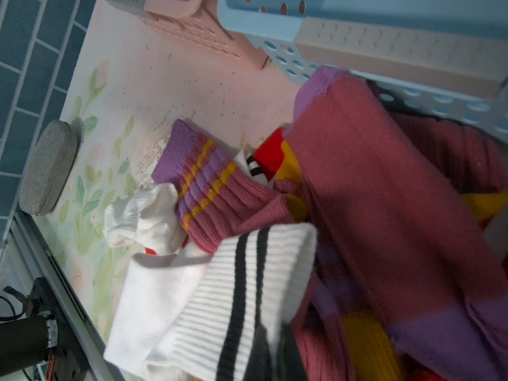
[INFO] the grey oval case seen at column 46, row 167 measured width (cm): 7.5
[INFO] sensor-to-grey oval case seen at column 46, row 167 distance (cm): 38.0
[INFO] real distance the white sock seen at column 249, row 281 to the grey oval case seen at column 46, row 167 (cm): 45.5
[INFO] the grey oval case seen at column 46, row 167 length (cm): 16.5
